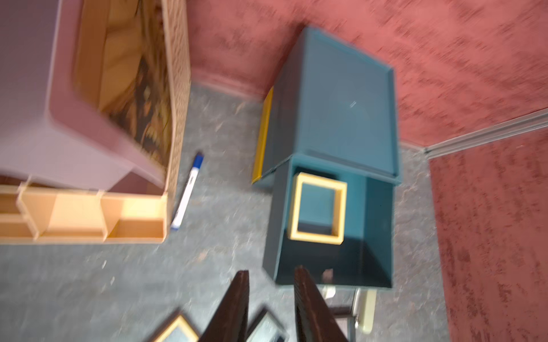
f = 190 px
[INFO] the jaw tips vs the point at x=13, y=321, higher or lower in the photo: Higher.
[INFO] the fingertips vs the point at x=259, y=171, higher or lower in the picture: Lower.
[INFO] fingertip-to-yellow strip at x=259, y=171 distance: 0.29 m.
